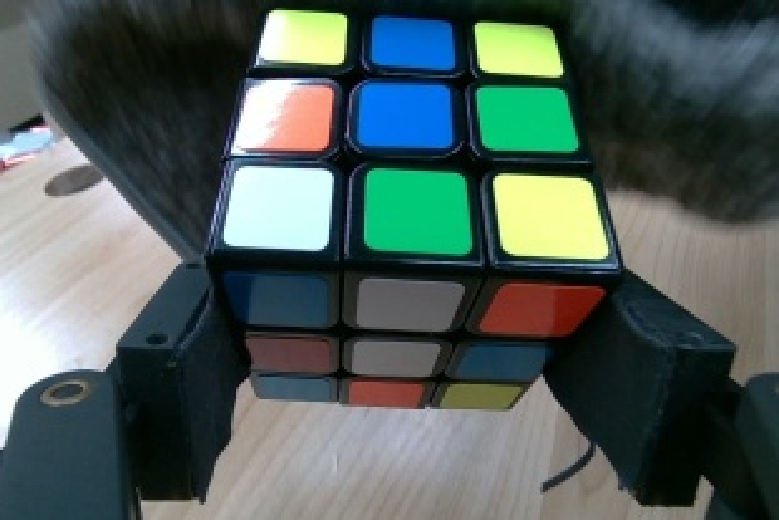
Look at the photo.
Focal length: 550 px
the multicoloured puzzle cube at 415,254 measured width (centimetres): 5.9
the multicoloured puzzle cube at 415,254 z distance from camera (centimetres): 7.9
